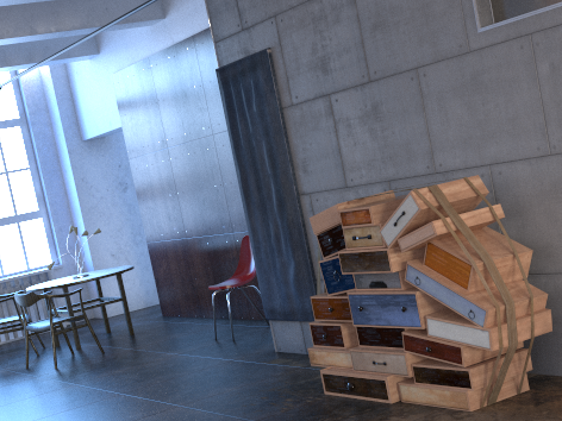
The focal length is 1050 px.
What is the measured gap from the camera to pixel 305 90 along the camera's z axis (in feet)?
26.8

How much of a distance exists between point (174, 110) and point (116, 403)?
4.74 m

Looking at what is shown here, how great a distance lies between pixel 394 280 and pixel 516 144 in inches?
42.2

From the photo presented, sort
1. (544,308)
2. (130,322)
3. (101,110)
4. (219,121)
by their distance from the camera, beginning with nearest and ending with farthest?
(544,308) → (219,121) → (130,322) → (101,110)

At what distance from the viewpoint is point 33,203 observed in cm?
1480

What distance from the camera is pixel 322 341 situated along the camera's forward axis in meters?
7.36

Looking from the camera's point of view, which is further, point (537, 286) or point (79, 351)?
point (79, 351)

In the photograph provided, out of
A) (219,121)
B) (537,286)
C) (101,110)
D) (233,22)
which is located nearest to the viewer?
(537,286)

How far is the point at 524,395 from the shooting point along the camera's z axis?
6.18 meters

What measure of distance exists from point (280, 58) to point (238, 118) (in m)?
0.81

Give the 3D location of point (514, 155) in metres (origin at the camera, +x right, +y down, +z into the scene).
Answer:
(1.39, -0.32, 6.48)

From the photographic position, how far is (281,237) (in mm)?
8763

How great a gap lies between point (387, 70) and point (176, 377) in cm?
329

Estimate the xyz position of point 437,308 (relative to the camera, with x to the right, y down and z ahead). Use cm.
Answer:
(93, 59, 637)

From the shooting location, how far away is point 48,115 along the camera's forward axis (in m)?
14.9

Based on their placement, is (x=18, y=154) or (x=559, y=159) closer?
(x=559, y=159)

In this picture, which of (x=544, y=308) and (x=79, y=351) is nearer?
(x=544, y=308)

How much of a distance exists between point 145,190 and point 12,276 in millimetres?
2605

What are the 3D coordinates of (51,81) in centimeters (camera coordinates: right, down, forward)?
(-317, -178, 1458)

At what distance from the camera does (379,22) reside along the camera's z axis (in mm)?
7298

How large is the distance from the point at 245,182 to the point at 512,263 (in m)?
3.40

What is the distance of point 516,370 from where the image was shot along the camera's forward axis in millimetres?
6193

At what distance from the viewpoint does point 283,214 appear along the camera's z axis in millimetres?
8648
